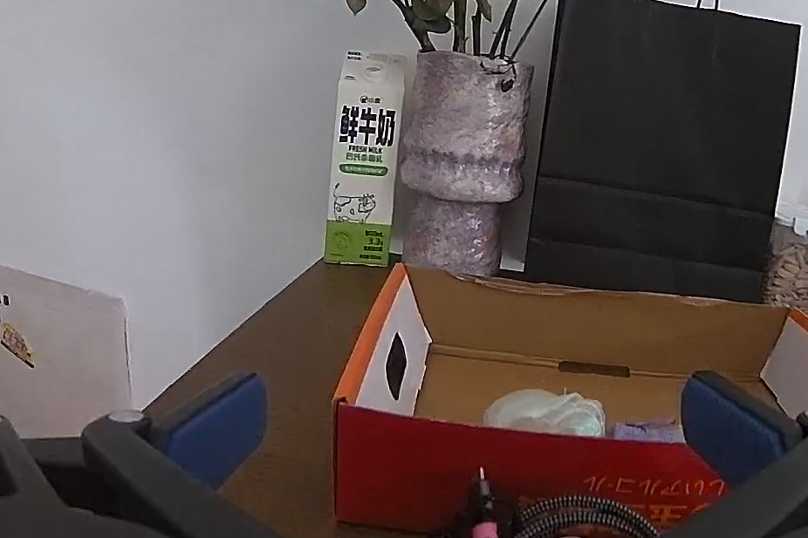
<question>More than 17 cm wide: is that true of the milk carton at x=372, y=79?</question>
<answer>no</answer>
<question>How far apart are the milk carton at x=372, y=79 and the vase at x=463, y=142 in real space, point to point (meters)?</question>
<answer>0.125 m</answer>
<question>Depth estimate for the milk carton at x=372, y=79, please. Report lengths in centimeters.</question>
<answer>67.5 cm</answer>
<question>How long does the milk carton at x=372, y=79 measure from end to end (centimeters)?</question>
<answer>22.8 cm</answer>
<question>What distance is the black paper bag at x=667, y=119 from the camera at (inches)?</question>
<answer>25.0 in</answer>
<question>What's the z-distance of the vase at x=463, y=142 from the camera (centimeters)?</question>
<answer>64.4 cm</answer>
